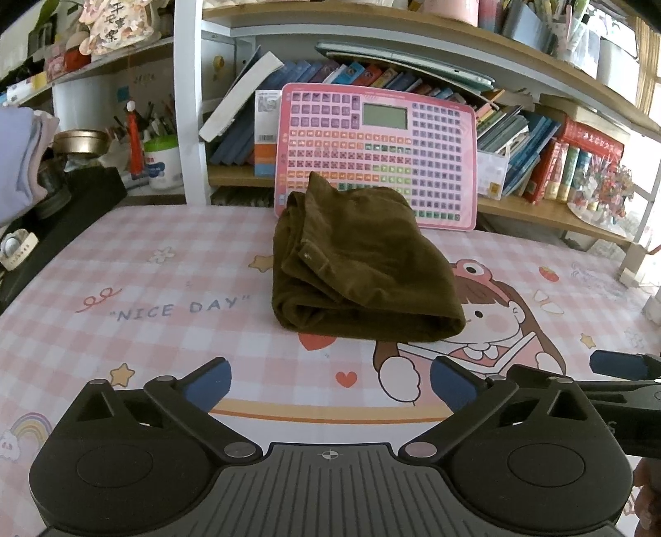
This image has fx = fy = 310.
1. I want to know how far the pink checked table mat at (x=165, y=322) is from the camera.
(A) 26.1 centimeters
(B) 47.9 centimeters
A
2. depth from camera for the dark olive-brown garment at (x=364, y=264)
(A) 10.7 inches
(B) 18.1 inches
A
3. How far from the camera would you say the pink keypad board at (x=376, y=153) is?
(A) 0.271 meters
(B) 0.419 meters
B
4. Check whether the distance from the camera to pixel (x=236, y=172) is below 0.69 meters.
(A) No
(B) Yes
B
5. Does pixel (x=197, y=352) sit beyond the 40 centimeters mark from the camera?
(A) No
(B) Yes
A
